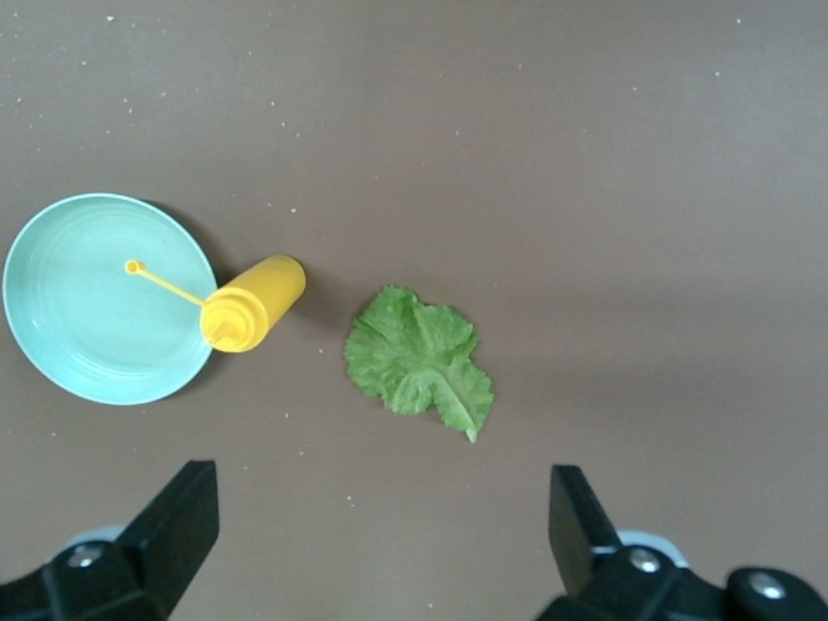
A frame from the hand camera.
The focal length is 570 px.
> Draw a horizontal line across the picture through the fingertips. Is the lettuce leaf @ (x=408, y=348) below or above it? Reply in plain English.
In the picture, the lettuce leaf @ (x=408, y=348) is above the fingertips.
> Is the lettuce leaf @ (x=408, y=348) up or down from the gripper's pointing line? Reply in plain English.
To aim directly at the lettuce leaf @ (x=408, y=348), the end effector must shift, in its own frame, down.
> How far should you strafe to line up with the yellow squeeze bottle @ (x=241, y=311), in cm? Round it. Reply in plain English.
The left-right offset of the yellow squeeze bottle @ (x=241, y=311) with respect to the end effector is 11 cm left.
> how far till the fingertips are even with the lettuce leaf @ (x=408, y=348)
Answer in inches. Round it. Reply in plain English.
The axial distance from the jaws to the lettuce leaf @ (x=408, y=348) is 14 in.
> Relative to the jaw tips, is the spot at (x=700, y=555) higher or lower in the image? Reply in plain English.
The spot at (x=700, y=555) is lower in the image.
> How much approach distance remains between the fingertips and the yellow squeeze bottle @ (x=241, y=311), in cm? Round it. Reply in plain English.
The approach-axis offset between the TCP and the yellow squeeze bottle @ (x=241, y=311) is 23 cm.
